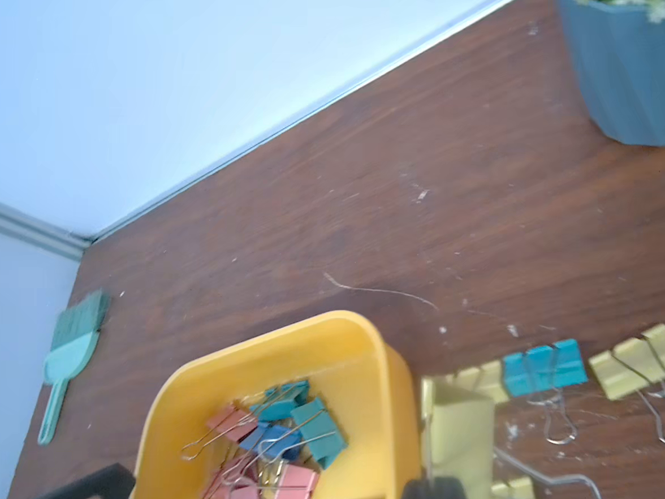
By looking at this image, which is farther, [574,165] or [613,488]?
[574,165]

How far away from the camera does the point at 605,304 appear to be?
230 mm

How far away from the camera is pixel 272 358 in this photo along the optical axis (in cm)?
33.9

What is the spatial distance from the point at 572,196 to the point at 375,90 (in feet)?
0.980

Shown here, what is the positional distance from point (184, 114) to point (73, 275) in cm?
44.7

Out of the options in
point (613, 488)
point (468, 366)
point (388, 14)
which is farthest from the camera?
point (388, 14)

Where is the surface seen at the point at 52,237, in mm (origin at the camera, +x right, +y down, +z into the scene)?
(-489, -12, 818)

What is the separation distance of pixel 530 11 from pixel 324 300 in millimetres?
365

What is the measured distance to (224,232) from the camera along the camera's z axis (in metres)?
0.569

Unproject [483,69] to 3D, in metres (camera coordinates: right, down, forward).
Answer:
(0.166, -0.182, 0.405)

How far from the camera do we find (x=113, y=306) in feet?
2.171

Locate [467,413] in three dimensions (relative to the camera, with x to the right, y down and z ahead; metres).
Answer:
(0.042, 0.048, 0.109)

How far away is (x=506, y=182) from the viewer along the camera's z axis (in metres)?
0.324

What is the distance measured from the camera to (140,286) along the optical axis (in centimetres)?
64.1

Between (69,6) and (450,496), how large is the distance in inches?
23.01

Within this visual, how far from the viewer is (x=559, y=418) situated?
8.58 inches

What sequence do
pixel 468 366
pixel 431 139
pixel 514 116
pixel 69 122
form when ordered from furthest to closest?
pixel 69 122 → pixel 431 139 → pixel 514 116 → pixel 468 366

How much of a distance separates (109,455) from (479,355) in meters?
0.459

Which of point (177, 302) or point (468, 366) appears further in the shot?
point (177, 302)

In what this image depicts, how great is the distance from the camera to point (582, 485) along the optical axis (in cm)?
19.5

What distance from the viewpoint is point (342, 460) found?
30.1 centimetres

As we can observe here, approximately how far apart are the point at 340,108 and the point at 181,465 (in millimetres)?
424

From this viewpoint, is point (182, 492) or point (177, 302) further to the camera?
point (177, 302)
